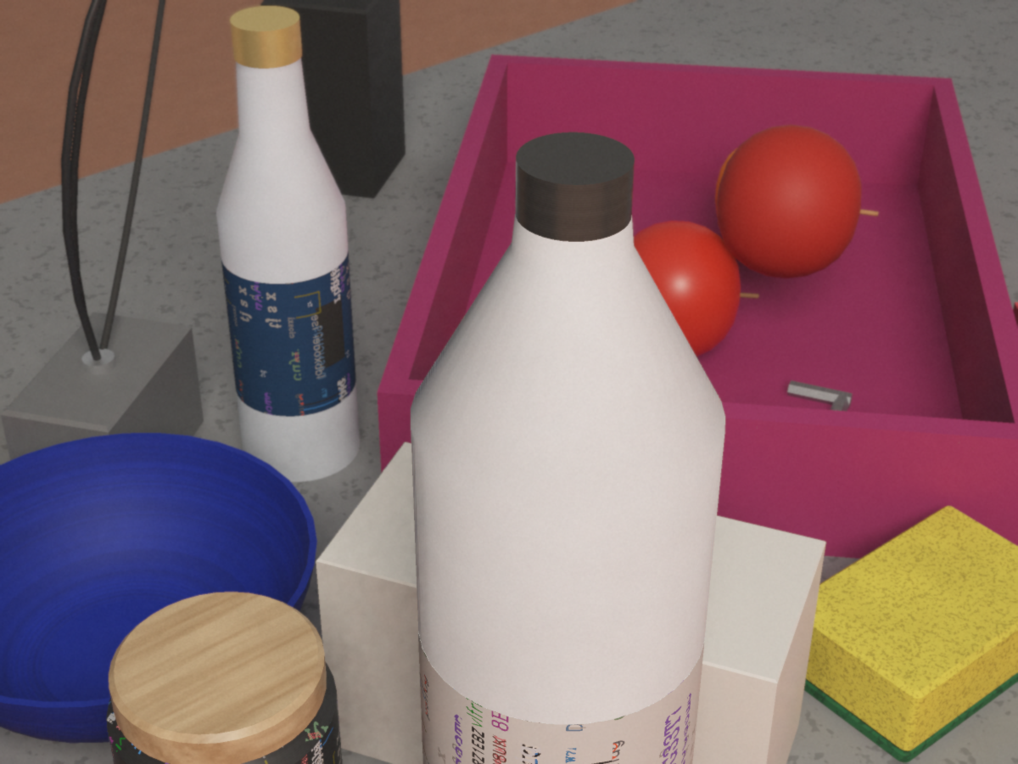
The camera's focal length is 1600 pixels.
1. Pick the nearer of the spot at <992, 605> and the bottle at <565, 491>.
The bottle at <565, 491>.
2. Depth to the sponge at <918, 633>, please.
0.653 m.
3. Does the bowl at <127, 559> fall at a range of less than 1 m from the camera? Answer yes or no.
Yes.
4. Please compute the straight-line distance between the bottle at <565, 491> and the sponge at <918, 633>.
0.297 m.
